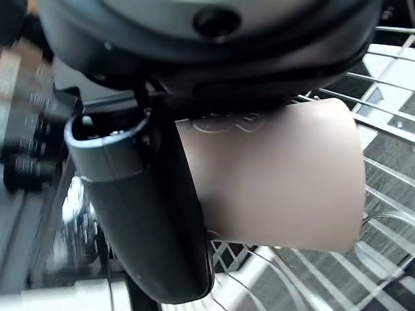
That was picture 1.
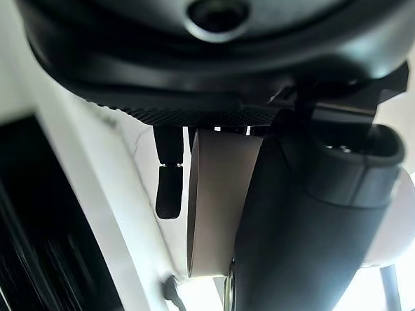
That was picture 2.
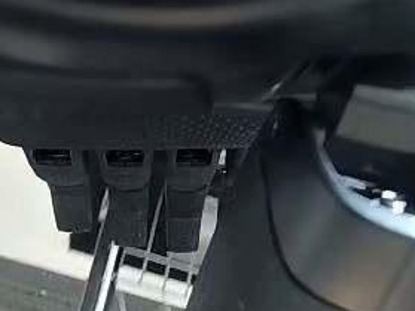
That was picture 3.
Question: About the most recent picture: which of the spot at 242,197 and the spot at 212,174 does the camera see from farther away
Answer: the spot at 212,174

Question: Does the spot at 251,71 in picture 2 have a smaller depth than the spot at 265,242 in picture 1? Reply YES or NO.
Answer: YES

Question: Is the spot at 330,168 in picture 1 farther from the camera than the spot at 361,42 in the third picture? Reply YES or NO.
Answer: YES

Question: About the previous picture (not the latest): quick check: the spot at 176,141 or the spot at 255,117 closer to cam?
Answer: the spot at 255,117

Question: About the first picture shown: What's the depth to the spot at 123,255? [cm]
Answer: roughly 7.4 cm

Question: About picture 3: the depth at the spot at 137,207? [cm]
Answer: roughly 15.2 cm

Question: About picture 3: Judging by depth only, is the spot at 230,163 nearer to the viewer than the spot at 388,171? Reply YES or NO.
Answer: NO

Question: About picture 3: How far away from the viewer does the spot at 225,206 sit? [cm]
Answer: roughly 7.2 cm

